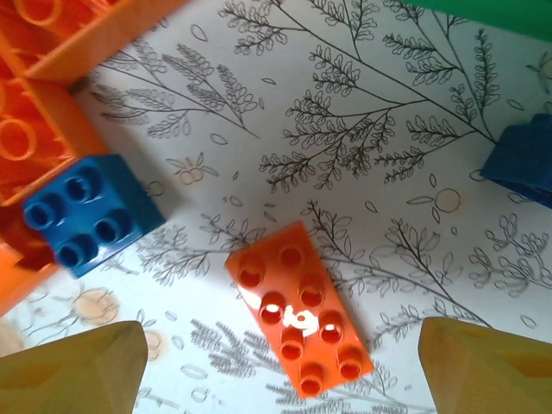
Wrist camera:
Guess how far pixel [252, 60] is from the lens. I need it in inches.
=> about 4.6 in
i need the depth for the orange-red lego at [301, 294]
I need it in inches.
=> about 4.7 in
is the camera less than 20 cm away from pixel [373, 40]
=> yes
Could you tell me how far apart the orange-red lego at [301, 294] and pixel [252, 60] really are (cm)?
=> about 8.4 cm
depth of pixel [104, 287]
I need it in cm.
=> about 13.7 cm
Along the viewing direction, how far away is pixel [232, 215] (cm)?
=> about 12.8 cm
